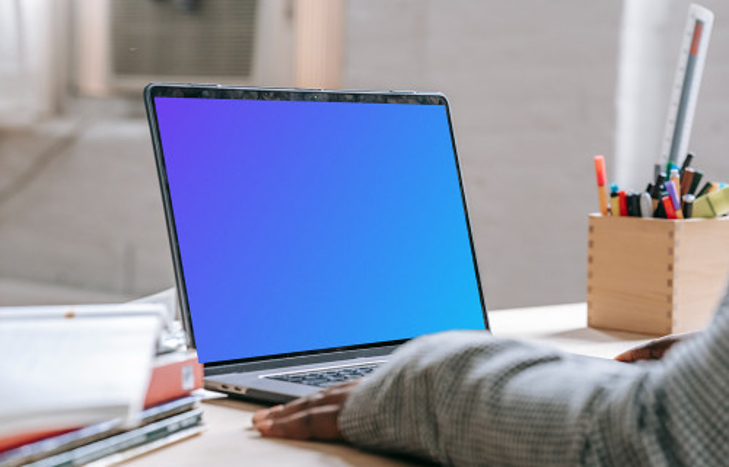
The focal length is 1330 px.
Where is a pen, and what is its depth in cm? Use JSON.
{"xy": [601, 184], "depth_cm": 146.4}
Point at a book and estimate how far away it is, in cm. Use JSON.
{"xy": [174, 377], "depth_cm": 96.8}
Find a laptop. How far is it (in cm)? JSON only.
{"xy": [311, 229], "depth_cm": 120.3}
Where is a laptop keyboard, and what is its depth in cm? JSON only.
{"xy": [327, 375], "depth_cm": 110.7}
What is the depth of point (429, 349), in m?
0.94
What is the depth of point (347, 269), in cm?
121.7
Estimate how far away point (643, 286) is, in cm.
141.8
